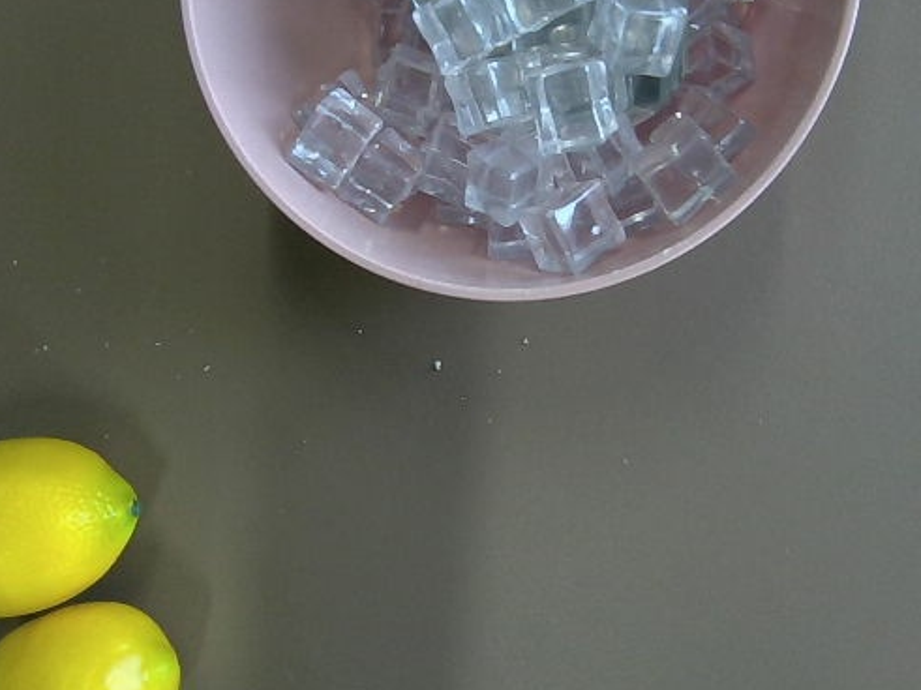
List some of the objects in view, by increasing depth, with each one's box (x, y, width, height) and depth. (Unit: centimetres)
clear ice cube: [529, 58, 88, 96], 26.0 cm
clear ice cube: [445, 52, 88, 83], 26.7 cm
clear ice cube: [636, 116, 99, 109], 26.8 cm
clear ice cube: [520, 180, 105, 94], 27.0 cm
clear ice cube: [465, 131, 77, 94], 27.1 cm
clear ice cube: [289, 86, 96, 103], 28.4 cm
clear ice cube: [375, 45, 66, 92], 29.2 cm
clear ice cube: [334, 128, 88, 95], 29.3 cm
clear ice cube: [685, 21, 69, 77], 29.5 cm

